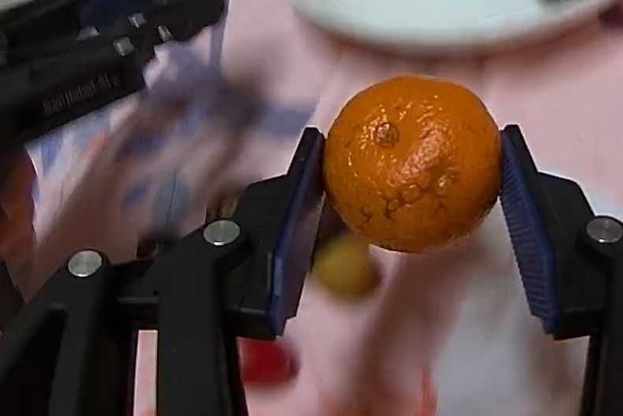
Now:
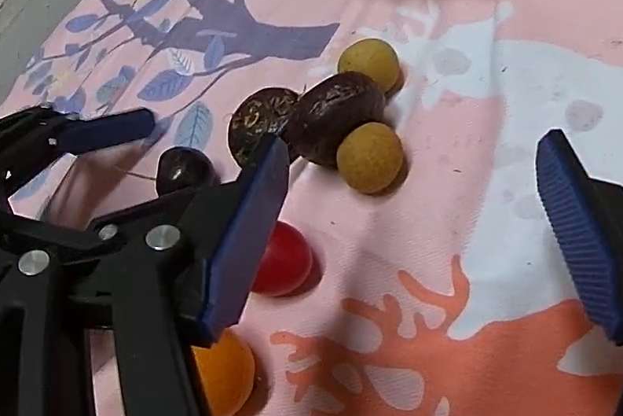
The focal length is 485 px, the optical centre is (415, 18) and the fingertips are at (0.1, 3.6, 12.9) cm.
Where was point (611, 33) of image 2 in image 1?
[598, 153]
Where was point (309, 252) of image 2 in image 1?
[286, 354]
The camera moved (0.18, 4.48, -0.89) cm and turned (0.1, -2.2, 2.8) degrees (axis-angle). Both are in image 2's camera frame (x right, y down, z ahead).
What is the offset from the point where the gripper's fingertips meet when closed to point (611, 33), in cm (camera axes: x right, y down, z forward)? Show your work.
Same point in image 1: (598, 153)
Lens distortion: too large to triangulate
Depth by eye ≈ 18.4 cm
Right of the camera ≈ 7.9 cm
Down from the camera ≈ 0.6 cm
From the fingertips = (right, down, depth) − fingertips = (7.9, 0.6, 18.4) − (0.1, 3.6, 12.9) = (7.8, -3.0, 5.5) cm
If I closed now, would that point be between the fingertips? no
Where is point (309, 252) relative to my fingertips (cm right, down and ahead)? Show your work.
Same point in image 1: (286, 354)
Lens distortion: too large to triangulate
Depth by eye ≈ 15.2 cm
Right of the camera ≈ -3.7 cm
Down from the camera ≈ 8.1 cm
From the fingertips = (right, down, depth) − fingertips = (-3.7, 8.1, 15.2) − (0.1, 3.6, 12.9) = (-3.8, 4.5, 2.3) cm
If I closed now, would that point be between the fingertips? no
